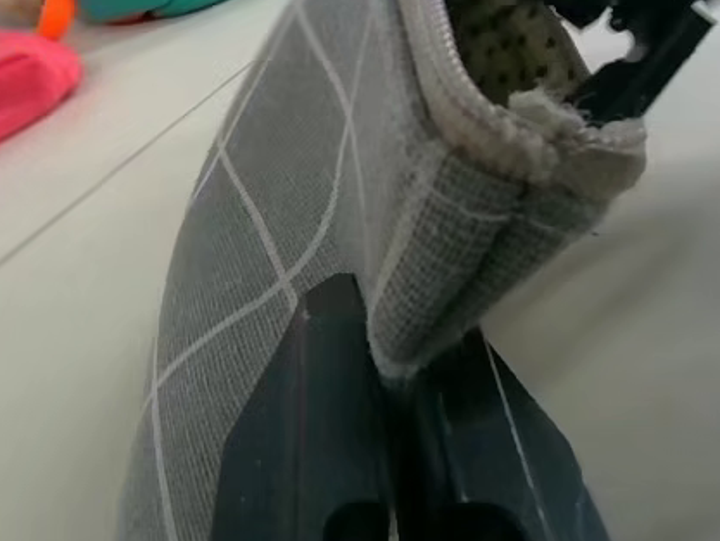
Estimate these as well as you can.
Tell me how far into the scene the spot at pixel (x=473, y=305) sits, measured from the camera. Answer in cm. Roughly is fine.
6

Distance of the spot at pixel (x=325, y=173) from the lens in cm? Roughly is fine.
11

What is the depth value of the spot at pixel (x=544, y=234) in cm? Roughly is fine.
6

Given 8cm, is the spot at pixel (x=416, y=87) nearer the camera than that? Reply YES or NO.
YES.

